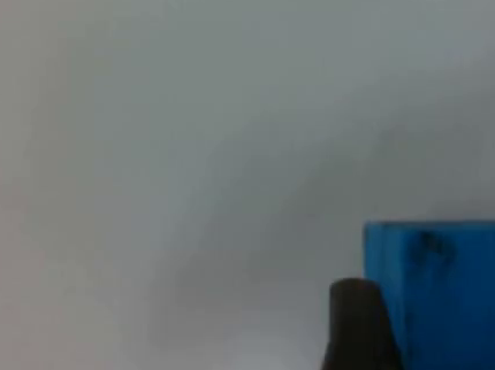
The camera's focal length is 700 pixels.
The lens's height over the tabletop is 16.7cm.
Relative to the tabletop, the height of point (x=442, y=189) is 0.0cm.
